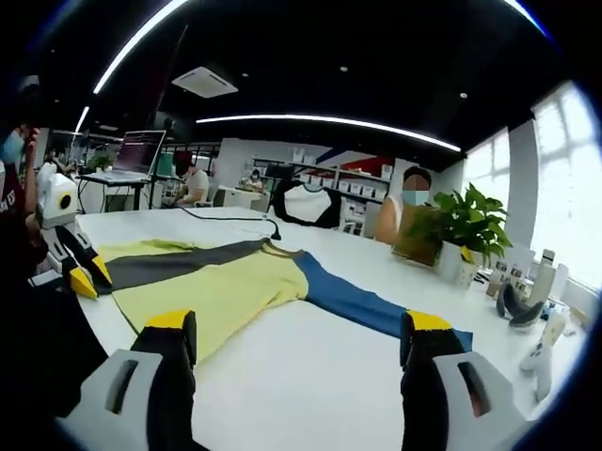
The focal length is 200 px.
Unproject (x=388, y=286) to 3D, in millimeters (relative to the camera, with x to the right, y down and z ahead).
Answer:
(217, 149, 433)

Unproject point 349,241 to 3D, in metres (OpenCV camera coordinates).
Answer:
(0.243, 0.077, 0.932)

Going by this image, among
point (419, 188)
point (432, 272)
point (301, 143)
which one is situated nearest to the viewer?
point (432, 272)

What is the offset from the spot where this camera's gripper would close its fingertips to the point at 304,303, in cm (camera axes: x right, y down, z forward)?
(-0.3, 7.0, 17.4)

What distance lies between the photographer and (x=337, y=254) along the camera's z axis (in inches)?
25.32

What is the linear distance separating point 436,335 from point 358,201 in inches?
200.63

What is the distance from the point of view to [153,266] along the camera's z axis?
0.272 m

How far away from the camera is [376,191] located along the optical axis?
15.732 ft

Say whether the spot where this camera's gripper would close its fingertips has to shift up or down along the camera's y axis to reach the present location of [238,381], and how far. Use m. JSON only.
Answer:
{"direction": "down", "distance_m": 0.083}

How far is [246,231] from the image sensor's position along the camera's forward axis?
69.0 centimetres

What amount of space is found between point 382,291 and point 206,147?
7229 millimetres

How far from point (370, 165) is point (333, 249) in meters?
4.913

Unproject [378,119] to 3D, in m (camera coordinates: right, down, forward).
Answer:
(1.556, -2.056, 3.261)

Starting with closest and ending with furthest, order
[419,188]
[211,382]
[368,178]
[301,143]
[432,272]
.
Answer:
[211,382]
[432,272]
[419,188]
[368,178]
[301,143]

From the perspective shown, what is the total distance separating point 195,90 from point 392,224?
3.758m

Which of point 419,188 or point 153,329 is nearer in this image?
point 153,329

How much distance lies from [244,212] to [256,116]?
3755mm

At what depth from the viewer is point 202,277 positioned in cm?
29.7

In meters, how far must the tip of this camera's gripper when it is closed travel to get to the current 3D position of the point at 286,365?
0.097

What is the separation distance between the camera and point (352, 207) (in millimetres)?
3196

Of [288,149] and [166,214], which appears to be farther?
[288,149]

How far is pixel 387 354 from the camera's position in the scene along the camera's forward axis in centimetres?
19.2

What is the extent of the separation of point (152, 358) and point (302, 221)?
111.4 centimetres

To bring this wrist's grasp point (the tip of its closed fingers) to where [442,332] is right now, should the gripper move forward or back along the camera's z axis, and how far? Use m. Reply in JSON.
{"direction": "back", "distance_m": 0.060}

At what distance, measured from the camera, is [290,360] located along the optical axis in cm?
17.2

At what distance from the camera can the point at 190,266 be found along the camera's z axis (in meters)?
0.318
